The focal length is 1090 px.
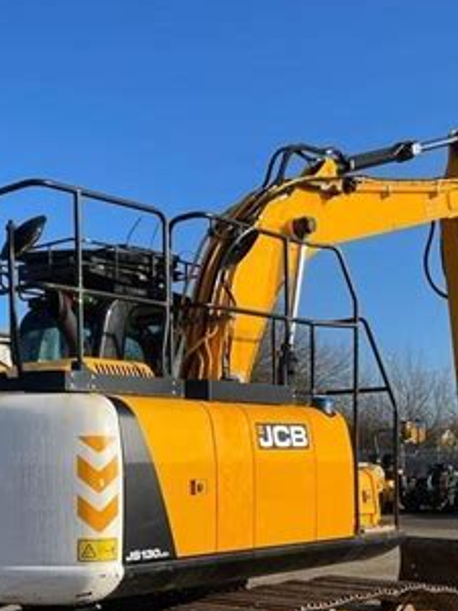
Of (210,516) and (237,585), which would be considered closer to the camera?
(210,516)

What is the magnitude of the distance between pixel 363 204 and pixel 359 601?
338cm

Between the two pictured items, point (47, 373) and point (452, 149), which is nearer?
point (47, 373)

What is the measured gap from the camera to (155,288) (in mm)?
7200

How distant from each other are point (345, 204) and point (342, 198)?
0.07 m

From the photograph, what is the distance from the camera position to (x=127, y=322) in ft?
22.9

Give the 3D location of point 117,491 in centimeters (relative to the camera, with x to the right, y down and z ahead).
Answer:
(-58, 95, 555)

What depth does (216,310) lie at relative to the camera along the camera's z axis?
705cm

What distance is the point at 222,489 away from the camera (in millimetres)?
6235

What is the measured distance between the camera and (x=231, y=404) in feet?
21.8

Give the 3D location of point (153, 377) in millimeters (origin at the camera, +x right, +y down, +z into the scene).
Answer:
(-436, 418, 6334)

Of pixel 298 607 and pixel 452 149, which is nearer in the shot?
pixel 298 607

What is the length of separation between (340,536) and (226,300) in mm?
1771

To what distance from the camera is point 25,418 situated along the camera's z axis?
562 centimetres

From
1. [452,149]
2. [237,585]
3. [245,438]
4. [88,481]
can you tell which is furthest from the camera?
[452,149]

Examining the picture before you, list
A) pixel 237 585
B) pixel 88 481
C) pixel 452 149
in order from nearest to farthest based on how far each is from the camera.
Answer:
1. pixel 88 481
2. pixel 237 585
3. pixel 452 149

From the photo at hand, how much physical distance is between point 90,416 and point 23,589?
960 mm

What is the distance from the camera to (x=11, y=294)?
5.62 metres

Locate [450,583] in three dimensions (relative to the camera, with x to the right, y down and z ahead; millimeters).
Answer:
(2292, 2855, 11137)

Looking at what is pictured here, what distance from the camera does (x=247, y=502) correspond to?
6.41 m

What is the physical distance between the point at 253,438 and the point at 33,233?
1766 millimetres

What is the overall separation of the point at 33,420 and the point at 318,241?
3.67m

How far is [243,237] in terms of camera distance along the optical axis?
746cm
